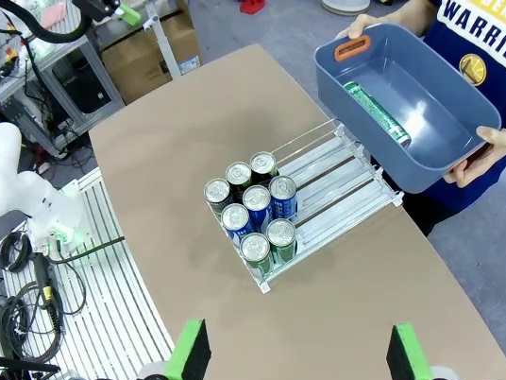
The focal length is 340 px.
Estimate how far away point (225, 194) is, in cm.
64.0
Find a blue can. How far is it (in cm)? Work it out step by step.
Pixel: (235, 216)
Endpoints: (228, 205), (245, 235)
Size in pixels = sqrt((245 - 228)^2 + (235 - 205)^2) = 34 px
True size ≈ 6.2 cm
Distance = focal length * true size / size in pixels = 340 * 6.2 / 34 = 62.0 cm
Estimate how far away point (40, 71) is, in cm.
125.8
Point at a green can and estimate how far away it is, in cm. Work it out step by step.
Pixel: (281, 231)
Endpoints: (270, 244), (294, 237)
Size in pixels = sqrt((294 - 270)^2 + (244 - 237)^2) = 25 px
True size ≈ 4.5 cm
Distance = focal length * true size / size in pixels = 340 * 4.5 / 25 = 61.2 cm
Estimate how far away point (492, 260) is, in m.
1.646
